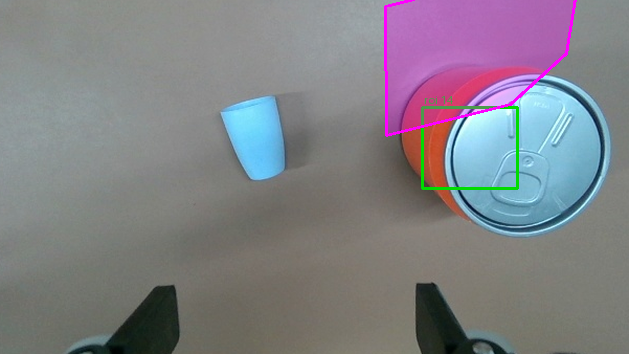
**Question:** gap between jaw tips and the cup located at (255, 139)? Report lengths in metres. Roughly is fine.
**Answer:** 0.40 metres

